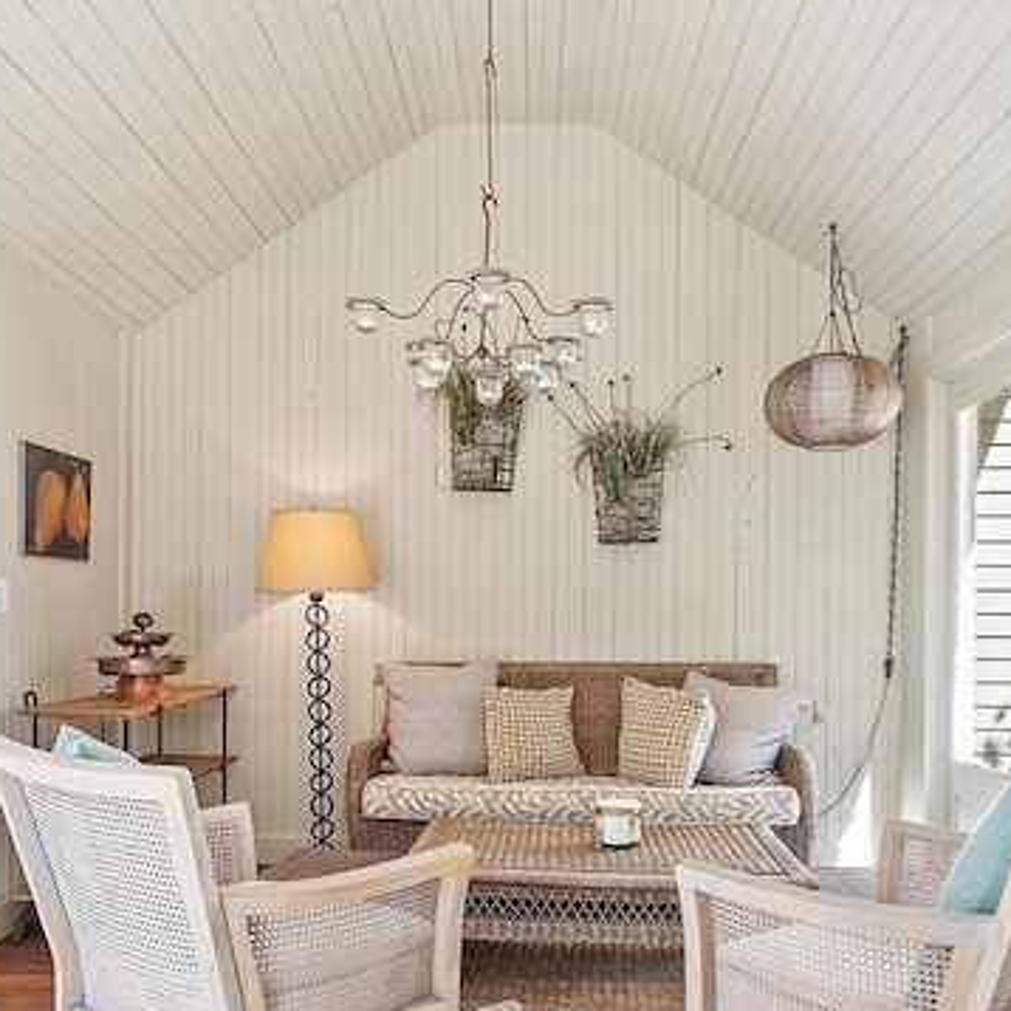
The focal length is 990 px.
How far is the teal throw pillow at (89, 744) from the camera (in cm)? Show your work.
Edges: (55, 737), (138, 762)
Real span ≈ 17.1 cm
Span in pixels = sqrt((138 - 55)^2 + (762 - 737)^2) = 87 px
Distance = focal length * real span / span in pixels = 990 * 17.1 / 87 = 194.6 cm
